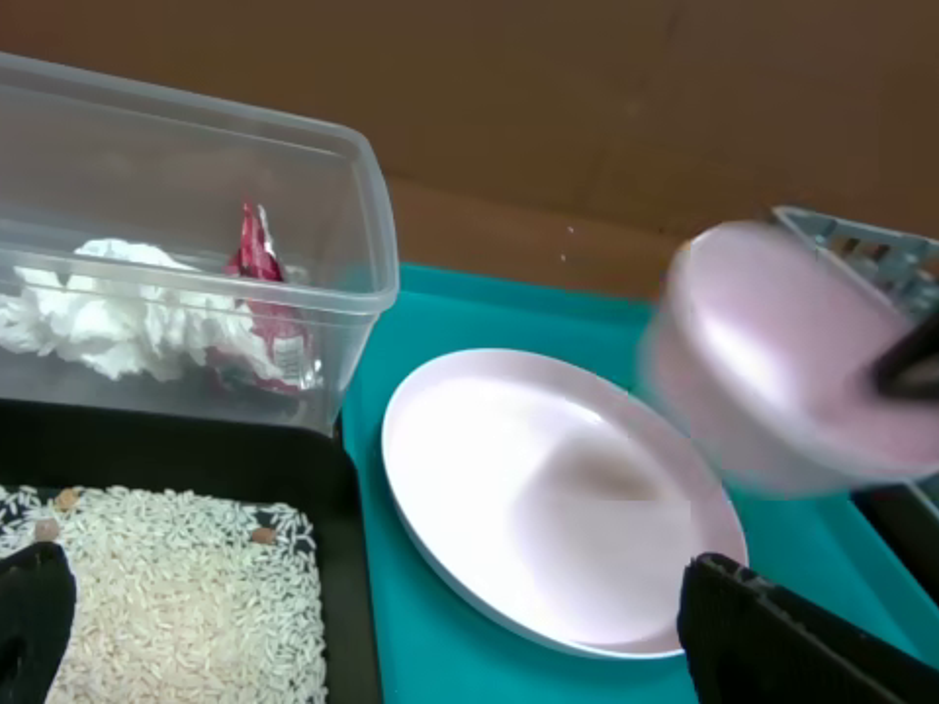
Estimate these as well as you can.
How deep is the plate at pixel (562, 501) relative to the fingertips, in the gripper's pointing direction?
roughly 7 in
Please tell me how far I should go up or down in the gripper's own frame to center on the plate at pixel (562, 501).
5 in down
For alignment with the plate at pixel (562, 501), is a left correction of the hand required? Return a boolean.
false
